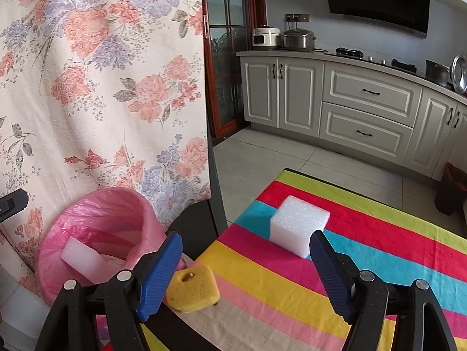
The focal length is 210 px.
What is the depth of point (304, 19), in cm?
148.6
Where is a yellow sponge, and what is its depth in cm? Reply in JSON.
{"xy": [193, 289], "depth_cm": 22.3}
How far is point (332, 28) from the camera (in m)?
1.383
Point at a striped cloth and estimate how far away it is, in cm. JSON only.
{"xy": [273, 336], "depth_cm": 19.4}
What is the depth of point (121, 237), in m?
0.385
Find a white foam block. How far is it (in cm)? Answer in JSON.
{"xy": [297, 218], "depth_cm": 27.5}
